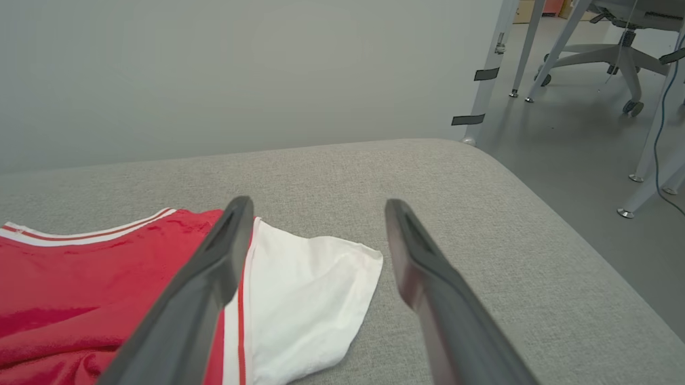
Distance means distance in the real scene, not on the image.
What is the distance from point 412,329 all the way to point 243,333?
0.390 feet

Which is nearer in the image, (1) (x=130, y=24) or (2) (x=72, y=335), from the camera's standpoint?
(2) (x=72, y=335)

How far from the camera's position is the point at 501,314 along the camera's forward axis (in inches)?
10.44

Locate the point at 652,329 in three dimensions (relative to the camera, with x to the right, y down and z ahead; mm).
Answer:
(237, 105, 273)

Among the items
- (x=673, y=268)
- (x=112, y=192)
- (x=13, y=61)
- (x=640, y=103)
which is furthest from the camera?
(x=640, y=103)

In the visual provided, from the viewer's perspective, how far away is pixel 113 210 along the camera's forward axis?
1.048ft

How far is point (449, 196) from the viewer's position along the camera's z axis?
1.227 feet

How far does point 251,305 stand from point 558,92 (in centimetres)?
182.7

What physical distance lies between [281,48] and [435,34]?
26.3cm

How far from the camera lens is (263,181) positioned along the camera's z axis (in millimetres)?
373

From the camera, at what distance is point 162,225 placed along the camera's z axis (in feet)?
0.947

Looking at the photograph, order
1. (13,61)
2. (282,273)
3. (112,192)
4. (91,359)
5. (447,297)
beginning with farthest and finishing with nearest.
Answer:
1. (13,61)
2. (112,192)
3. (282,273)
4. (91,359)
5. (447,297)

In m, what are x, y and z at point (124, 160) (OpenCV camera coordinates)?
(-0.434, -0.062, 0.616)

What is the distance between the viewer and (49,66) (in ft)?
1.594

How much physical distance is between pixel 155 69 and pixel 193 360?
59.3cm

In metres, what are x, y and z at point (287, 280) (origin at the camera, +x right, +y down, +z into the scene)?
(-0.043, 0.069, 0.262)

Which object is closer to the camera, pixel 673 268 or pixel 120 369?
pixel 120 369

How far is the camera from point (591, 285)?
302 millimetres

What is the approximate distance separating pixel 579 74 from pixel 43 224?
7.265 ft

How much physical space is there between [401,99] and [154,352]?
634mm

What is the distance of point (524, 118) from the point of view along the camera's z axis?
1.410 m

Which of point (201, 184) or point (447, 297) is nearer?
point (447, 297)

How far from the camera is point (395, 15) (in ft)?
1.765
